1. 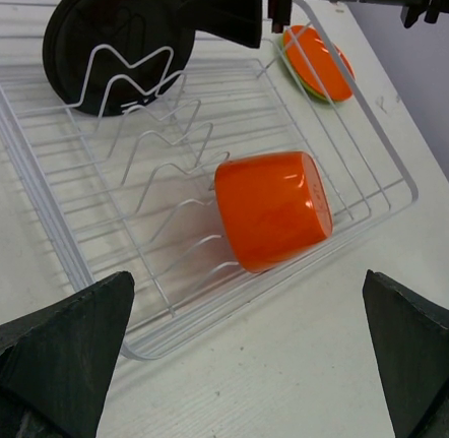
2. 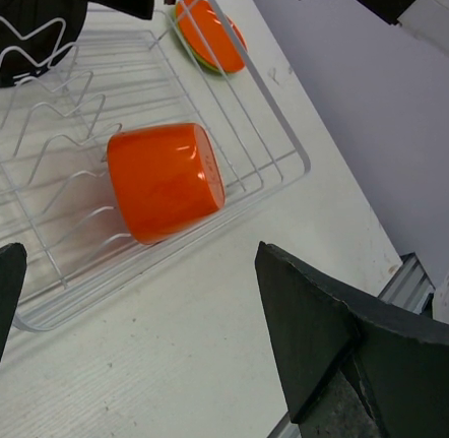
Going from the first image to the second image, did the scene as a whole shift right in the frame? no
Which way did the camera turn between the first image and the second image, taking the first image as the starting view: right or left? right
